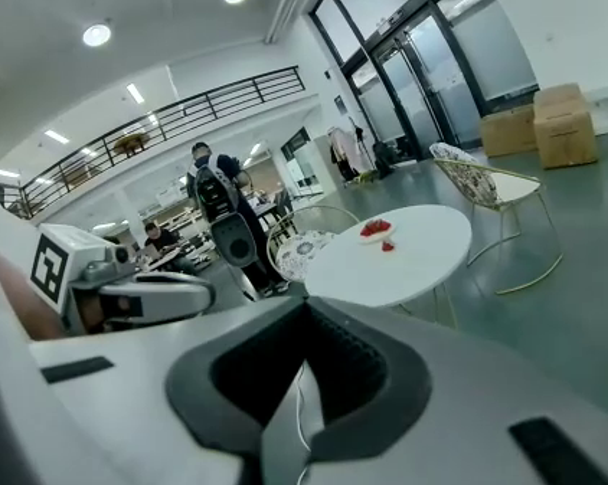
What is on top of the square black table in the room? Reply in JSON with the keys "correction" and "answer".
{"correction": "The table is round and white, not square and black.", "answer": "Some small red items are on it."}

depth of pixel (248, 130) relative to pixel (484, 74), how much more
roughly 8.4 feet

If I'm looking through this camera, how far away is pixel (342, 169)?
roughly 16.8 feet

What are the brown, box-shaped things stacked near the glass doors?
Cardboard boxes

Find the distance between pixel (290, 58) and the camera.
roughly 15.3 feet

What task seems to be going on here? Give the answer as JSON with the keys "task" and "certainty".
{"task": "Possibly approaching the table to pick up or gather the small red items on it", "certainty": "low"}

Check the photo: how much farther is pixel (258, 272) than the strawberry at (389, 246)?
roughly 5.1 feet

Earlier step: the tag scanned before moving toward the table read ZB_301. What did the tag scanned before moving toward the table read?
ZB_301

